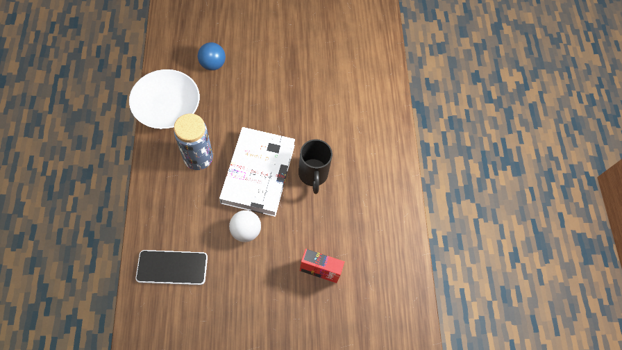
Give me the direct distance from the book at (257,171) to the bowl at (163,98). (Unit: centimetres)
31
Relative to the camera, is the box at (321,266) nearer than the bowl at (163,98)? Answer yes or no.
yes
the depth at the point at (248,241) in centimetres?
114
In this picture, how far from the camera is the ball at (245,226) in centimetres?
111
If I drew a straight line from the ball at (245,226) to the box at (321,266), how long would it be in centimetres?
18
Where along the depth axis is the book at (257,171), counting from the camera in centimetres?
120
How far away does the point at (232,162) sit from the point where this was shot in centimetres?
121
the depth at the point at (171,269) in centimetres?
113
